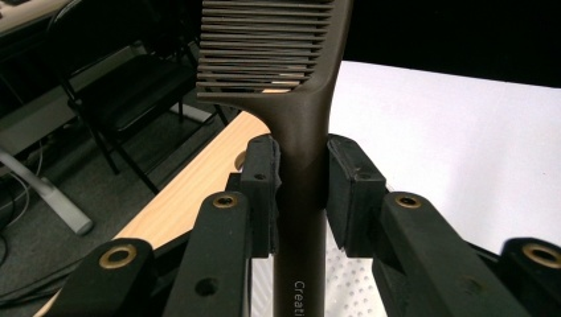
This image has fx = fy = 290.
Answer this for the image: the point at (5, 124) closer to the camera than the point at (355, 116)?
no
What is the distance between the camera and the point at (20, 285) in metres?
1.065
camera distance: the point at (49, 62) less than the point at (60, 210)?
yes
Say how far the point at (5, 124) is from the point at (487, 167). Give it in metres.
1.589
